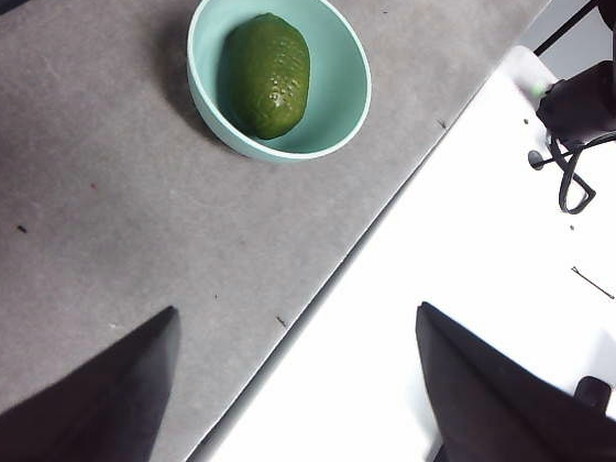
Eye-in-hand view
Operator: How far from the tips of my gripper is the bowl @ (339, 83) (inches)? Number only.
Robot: 10
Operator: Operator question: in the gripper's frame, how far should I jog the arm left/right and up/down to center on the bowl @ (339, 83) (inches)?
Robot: right: 1, up: 1
